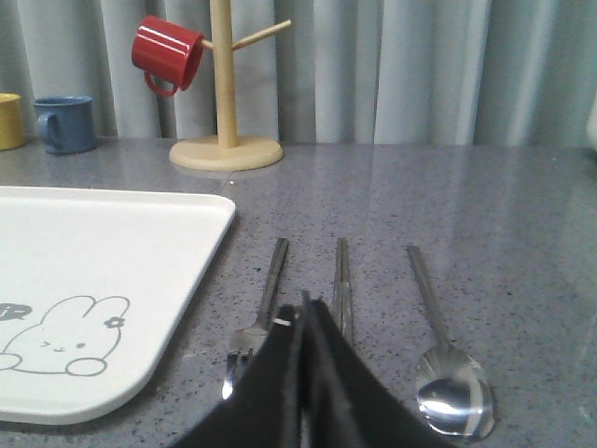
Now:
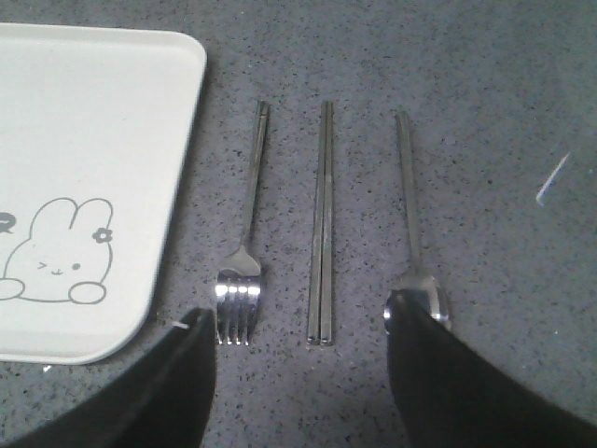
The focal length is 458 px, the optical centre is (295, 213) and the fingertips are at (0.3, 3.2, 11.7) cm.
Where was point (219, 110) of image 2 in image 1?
[243, 244]
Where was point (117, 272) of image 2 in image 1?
[122, 350]
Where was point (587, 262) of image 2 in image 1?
out of view
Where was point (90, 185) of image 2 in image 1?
[112, 287]
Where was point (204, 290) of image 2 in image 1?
[212, 370]
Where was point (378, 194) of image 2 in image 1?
[397, 300]
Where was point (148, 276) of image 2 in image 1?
[154, 353]
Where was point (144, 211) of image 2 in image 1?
[160, 306]
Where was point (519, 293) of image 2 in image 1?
[567, 381]
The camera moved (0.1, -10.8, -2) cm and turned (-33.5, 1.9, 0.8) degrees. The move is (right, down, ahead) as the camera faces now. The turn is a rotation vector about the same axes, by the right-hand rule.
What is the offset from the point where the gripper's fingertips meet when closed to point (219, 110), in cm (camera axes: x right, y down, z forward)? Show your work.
Match in image 1: (243, 244)
Lens distortion: small
Without the rotation = (243, 244) rotated by (33.5, -1.9, -0.8) degrees = (217, -47)
Disparity in y = -47 - 110 = -157 px
Pixels from centre = -47 - 213 = -260 px
Depth = (focal length * move down - pixels from centre * move ahead) / disparity = (458 * (-10.8) - (-260) * (-2)) / (-157) = (-4946.4 - 520) / (-157) = -5466.4 / (-157) = 34.8 cm
Right of the camera = (x - centre x) * depth / focal length = (219 - 295) * 34.8 / 458 = -5.8 cm
Down from the camera = (y - centre y) * depth / focal length = (110 - 213) * 34.8 / 458 = -7.8 cm
Offset = (right, down, depth) - fingertips = (-5.8, -7.8, 34.8) - (0.3, 3.2, 11.7) = (-6.1, -11.0, 23.1) cm
Between the fingers? no
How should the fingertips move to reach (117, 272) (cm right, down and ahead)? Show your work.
Match in image 1: (122, 350)
Lens distortion: small
Without the rotation = (122, 350) rotated by (33.5, -1.9, -0.8) degrees = (104, 77)
Disparity in y = 77 - 272 = -195 px
Pixels from centre = 77 - 213 = -136 px
Depth = (focal length * move down - pixels from centre * move ahead) / disparity = (458 * (-10.8) - (-136) * (-2)) / (-195) = (-4946.4 - 272) / (-195) = -5218.4 / (-195) = 26.8 cm
Right of the camera = (x - centre x) * depth / focal length = (117 - 295) * 26.8 / 458 = -10.4 cm
Down from the camera = (y - centre y) * depth / focal length = (272 - 213) * 26.8 / 458 = 3.5 cm
Offset = (right, down, depth) - fingertips = (-10.4, 3.5, 26.8) - (0.3, 3.2, 11.7) = (-10.7, 0.3, 15.1) cm
Between the fingers? no
